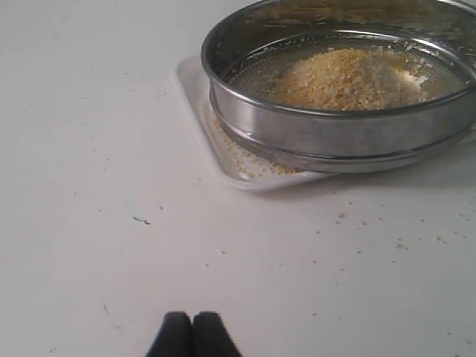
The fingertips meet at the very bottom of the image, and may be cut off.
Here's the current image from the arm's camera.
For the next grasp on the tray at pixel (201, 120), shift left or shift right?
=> right
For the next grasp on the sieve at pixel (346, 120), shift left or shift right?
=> right
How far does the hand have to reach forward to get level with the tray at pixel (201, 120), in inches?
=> 11.7 inches
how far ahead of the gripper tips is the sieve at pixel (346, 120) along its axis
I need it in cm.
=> 18.6 centimeters
